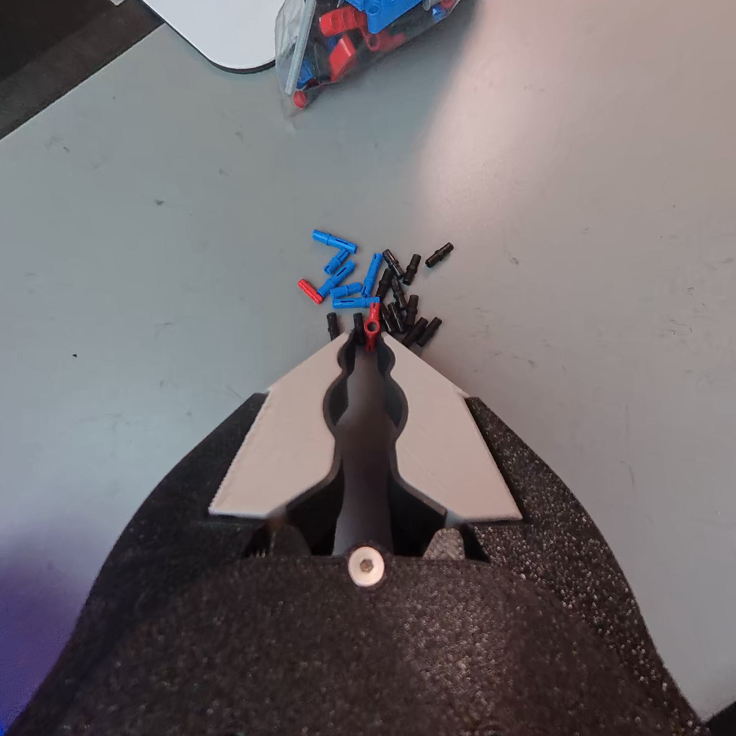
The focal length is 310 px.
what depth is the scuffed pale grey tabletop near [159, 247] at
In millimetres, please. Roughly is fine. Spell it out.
One hundred sixty-five millimetres.

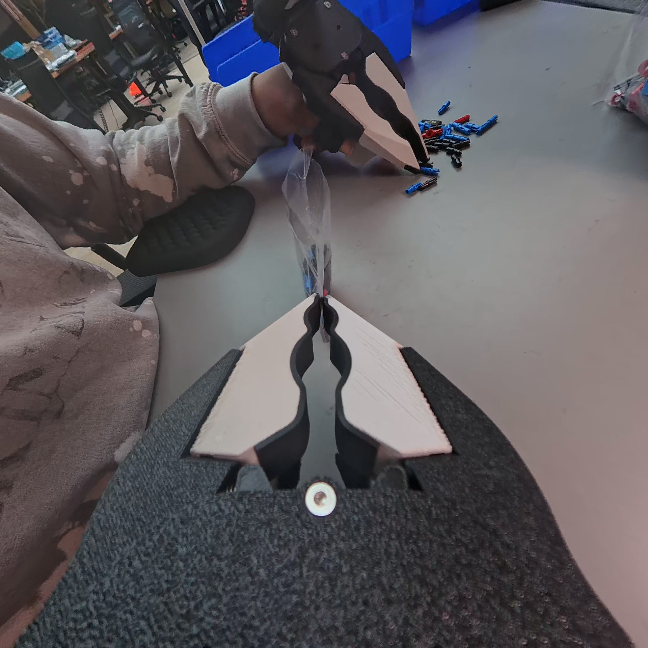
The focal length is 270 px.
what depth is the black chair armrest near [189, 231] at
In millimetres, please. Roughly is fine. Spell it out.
Three hundred twenty-nine millimetres.

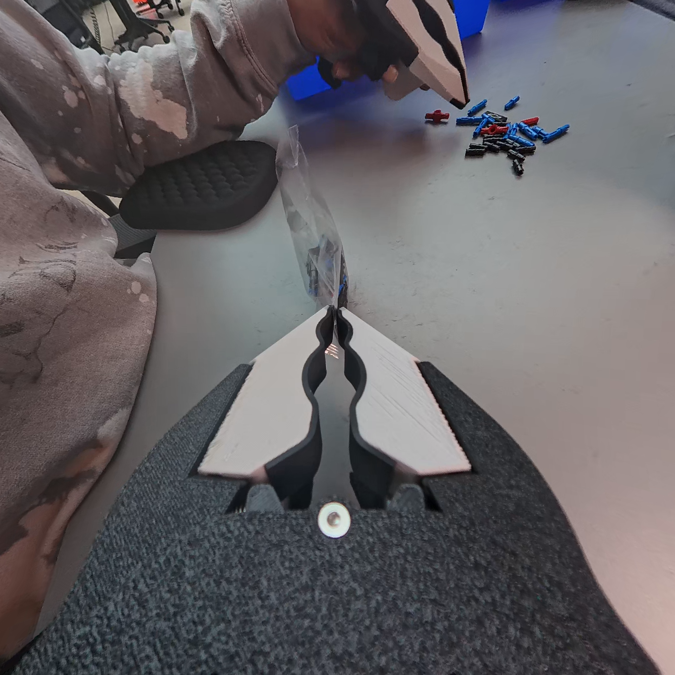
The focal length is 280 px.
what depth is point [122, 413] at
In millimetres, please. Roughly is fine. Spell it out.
One hundred eighty-nine millimetres.

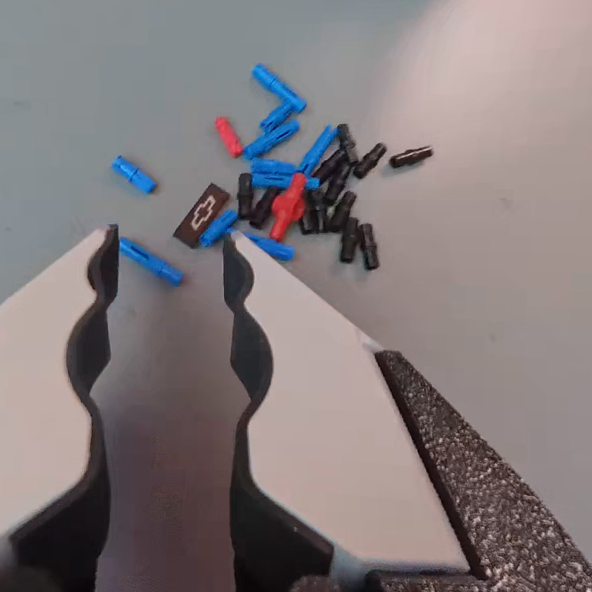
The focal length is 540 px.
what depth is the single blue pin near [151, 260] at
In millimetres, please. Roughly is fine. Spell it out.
One hundred sixty-nine millimetres.

